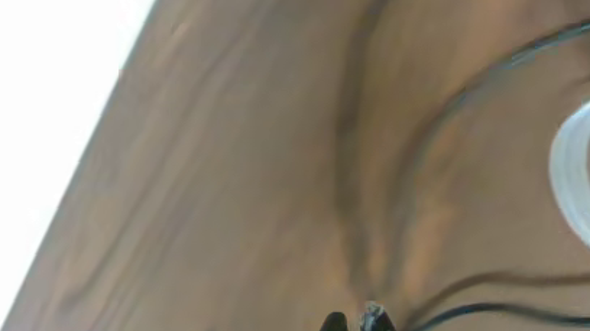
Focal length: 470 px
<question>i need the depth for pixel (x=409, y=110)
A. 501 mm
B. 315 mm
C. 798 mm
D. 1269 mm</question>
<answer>B. 315 mm</answer>
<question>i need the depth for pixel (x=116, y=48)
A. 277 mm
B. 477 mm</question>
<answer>B. 477 mm</answer>
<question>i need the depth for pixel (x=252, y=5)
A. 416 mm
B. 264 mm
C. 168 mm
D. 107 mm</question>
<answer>A. 416 mm</answer>
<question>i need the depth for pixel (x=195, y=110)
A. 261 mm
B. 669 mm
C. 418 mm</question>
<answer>C. 418 mm</answer>
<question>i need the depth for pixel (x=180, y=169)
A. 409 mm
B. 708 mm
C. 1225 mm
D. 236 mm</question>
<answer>A. 409 mm</answer>
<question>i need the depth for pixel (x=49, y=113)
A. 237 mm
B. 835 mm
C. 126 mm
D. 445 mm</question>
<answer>D. 445 mm</answer>
